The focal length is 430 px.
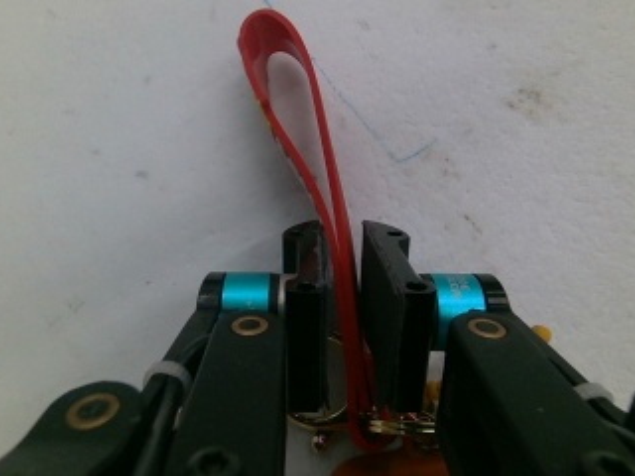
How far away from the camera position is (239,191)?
12.0 centimetres

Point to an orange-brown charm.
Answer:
(395, 465)

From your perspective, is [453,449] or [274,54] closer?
[453,449]

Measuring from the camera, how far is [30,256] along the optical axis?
117 mm

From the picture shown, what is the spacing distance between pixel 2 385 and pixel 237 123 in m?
0.095

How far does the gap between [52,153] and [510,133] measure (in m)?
0.133

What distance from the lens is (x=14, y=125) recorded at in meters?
0.126

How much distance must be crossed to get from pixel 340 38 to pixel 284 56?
0.018m

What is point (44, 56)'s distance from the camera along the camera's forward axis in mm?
132

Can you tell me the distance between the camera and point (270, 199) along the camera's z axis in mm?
119

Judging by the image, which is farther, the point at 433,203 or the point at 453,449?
the point at 433,203

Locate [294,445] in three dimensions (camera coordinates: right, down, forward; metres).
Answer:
(-0.006, 0.049, 0.102)

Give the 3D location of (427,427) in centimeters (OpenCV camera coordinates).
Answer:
(2.1, 3.6, 8.2)

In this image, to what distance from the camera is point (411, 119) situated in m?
0.124

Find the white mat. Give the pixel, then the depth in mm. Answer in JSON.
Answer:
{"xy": [78, 149], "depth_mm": 124}

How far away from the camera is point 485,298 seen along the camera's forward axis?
77 mm

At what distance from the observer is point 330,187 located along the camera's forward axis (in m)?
0.097

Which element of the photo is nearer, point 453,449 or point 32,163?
point 453,449
